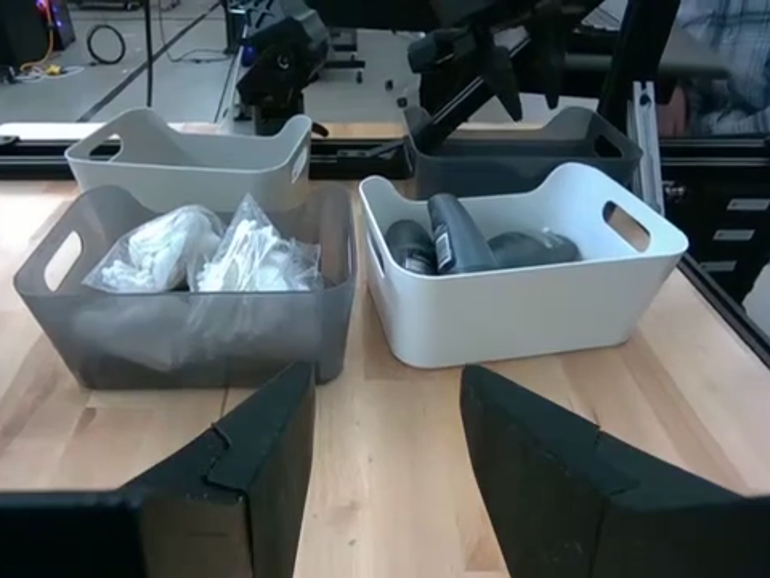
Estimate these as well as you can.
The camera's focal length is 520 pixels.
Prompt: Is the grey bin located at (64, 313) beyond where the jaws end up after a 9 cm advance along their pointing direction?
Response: Yes.

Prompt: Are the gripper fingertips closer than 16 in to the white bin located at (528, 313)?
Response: Yes.

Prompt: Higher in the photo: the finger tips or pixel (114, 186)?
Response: Pixel (114, 186).

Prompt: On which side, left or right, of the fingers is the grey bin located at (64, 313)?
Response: Left.

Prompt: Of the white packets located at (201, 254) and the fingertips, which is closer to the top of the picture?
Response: The white packets located at (201, 254).

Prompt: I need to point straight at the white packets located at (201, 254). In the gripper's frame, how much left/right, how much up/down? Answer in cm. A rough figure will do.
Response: 10 cm left; 4 cm down.

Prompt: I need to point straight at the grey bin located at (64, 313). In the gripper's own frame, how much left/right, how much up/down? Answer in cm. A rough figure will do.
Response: 17 cm left; 6 cm down.

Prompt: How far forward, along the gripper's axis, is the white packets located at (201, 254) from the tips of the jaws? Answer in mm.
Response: 237 mm.

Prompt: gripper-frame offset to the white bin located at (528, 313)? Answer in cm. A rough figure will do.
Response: 11 cm right; 7 cm down; 20 cm forward.

